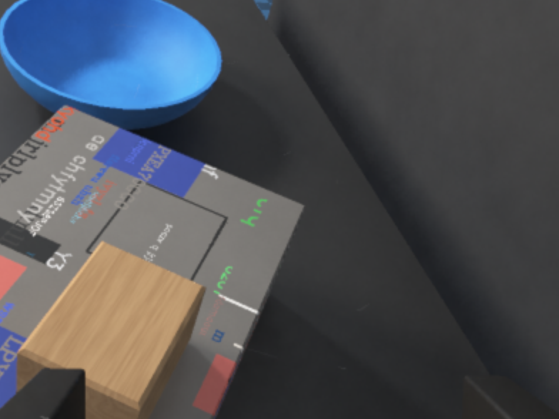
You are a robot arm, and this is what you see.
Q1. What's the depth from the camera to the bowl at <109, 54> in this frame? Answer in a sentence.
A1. The bowl at <109, 54> sits 50.2 cm from the camera.

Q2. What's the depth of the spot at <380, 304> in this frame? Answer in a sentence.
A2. The spot at <380, 304> sits 40.5 cm from the camera.

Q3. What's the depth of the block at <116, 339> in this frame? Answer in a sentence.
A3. The block at <116, 339> sits 21.8 cm from the camera.

